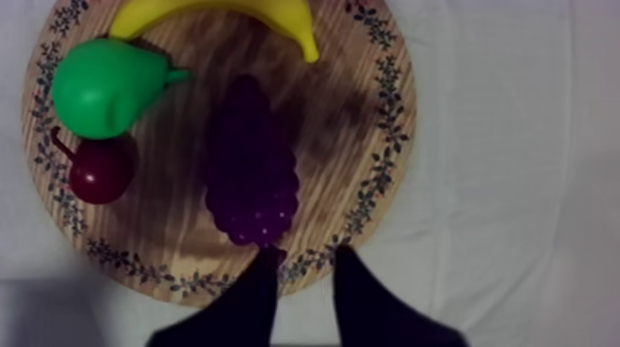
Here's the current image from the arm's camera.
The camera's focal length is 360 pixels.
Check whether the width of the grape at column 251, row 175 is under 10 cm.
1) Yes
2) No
1

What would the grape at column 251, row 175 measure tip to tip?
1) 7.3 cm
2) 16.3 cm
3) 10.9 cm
3

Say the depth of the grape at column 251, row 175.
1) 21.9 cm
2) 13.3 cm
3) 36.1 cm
1

